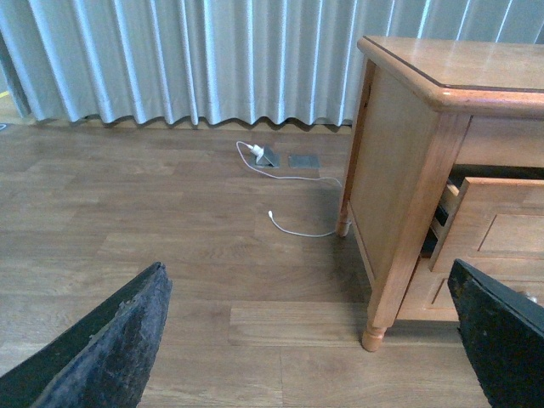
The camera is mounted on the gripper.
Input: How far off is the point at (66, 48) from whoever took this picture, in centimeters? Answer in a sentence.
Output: Seen from the camera, the point at (66, 48) lies at a depth of 144.7 centimeters.
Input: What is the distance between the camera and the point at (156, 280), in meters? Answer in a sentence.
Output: The camera is separated from the point at (156, 280) by 0.089 meters.
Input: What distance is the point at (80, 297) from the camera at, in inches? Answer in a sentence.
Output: The camera sees the point at (80, 297) at a depth of 30.8 inches.
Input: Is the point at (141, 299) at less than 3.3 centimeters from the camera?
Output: Nope.
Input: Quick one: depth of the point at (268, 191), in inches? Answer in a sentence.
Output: Seen from the camera, the point at (268, 191) lies at a depth of 47.5 inches.
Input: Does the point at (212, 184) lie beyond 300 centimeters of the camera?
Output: Nope.
